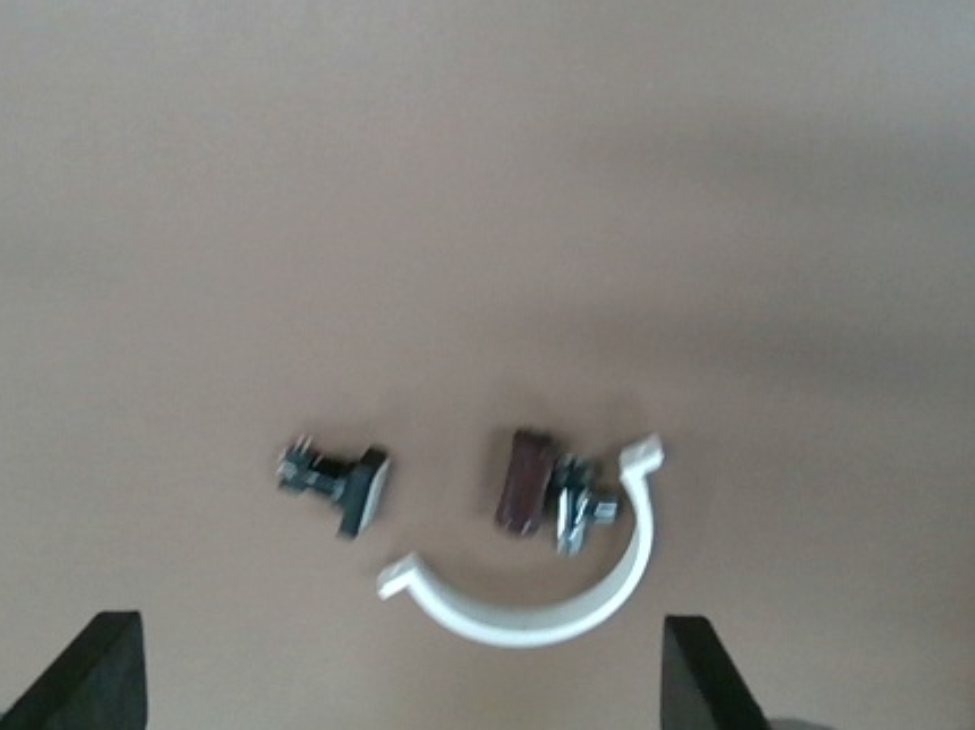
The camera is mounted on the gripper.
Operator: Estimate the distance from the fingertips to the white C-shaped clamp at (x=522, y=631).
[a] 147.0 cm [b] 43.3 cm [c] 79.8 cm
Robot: b
